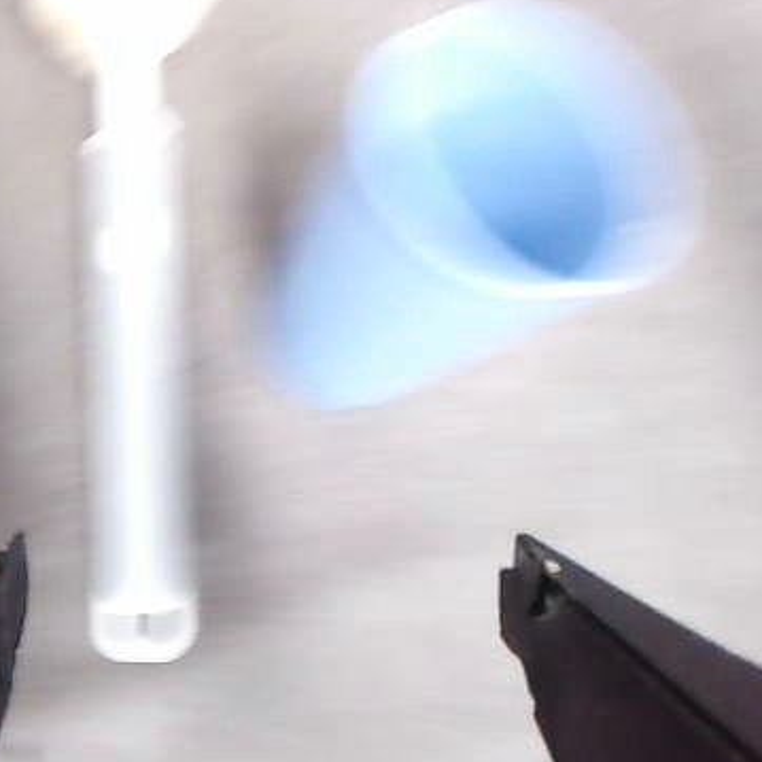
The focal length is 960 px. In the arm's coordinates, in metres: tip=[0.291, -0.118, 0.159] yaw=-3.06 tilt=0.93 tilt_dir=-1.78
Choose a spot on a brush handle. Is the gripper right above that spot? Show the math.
Brush handle: pixel (141, 618)
Spot straight below the gripper: (64, 742)
Offset right in the image ≈ 0.018 m
Offset up in the image ≈ 0.034 m
Image right, in the arm's axes = (cos(yaw), sin(yaw)) = (cos(-3.06), sin(-3.06)) = (-0.997, -0.082)
Image up, in the arm's axes = (-sin(yaw), cos(yaw)) = (0.082, -0.997)
Move = offset right * image right + offset up * image up = 0.018 * (-0.997, -0.082) + 0.034 * (0.082, -0.997) = (-0.015, -0.035) m
Goal = tip + move = (0.291, -0.118) + (-0.015, -0.035) = (0.276, -0.153) m
Distance to move = sqrt((-0.015)^2 + (-0.035)^2) = 0.038 m
Lined up (within 0.02 m)? 0.038 >= 0.02, so no
